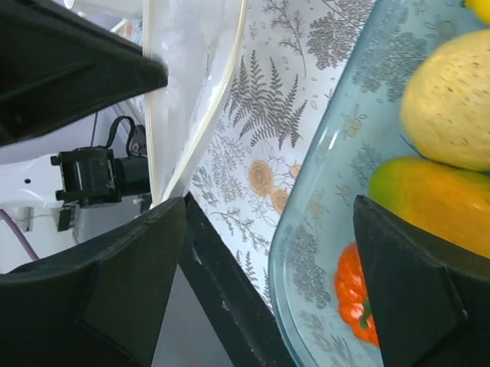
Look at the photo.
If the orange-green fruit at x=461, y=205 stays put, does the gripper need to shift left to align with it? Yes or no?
No.
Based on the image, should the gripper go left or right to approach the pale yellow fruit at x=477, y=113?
Right.
